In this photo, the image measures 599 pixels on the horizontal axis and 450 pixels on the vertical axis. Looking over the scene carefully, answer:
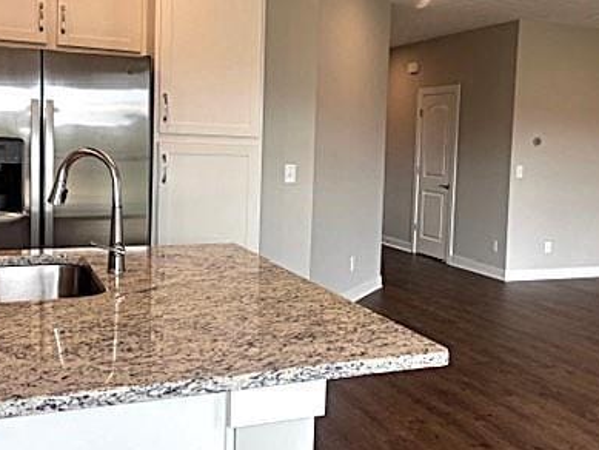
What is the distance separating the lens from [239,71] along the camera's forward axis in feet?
12.3

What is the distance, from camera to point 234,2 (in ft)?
12.1

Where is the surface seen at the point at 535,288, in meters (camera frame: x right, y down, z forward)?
(2.18, 0.59, 6.58)

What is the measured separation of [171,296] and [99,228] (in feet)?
5.44

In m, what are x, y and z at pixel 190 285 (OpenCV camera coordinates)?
(-0.31, 0.17, 2.10)

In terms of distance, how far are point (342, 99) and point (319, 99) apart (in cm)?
40

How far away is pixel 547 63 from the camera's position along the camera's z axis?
268 inches

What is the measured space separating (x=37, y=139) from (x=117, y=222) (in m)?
1.31

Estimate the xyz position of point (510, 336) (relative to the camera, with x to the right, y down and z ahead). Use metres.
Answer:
(1.46, 0.77, 4.94)

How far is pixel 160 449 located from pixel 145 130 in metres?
2.32

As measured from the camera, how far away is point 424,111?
828 centimetres

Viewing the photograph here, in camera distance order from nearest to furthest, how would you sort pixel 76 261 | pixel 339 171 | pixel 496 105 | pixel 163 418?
pixel 163 418, pixel 76 261, pixel 339 171, pixel 496 105

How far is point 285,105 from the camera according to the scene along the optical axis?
14.3 feet

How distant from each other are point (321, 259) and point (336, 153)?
81cm

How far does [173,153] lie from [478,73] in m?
4.59

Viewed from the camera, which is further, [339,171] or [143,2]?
[339,171]

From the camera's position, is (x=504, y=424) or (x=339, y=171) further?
(x=339, y=171)

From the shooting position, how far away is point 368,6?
18.6ft

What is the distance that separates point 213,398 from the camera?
4.84 ft

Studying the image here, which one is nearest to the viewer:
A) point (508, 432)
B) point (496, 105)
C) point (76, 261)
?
point (76, 261)

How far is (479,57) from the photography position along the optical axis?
23.9 feet

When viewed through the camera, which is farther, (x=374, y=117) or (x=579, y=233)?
(x=579, y=233)

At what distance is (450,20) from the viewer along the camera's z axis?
6867 millimetres
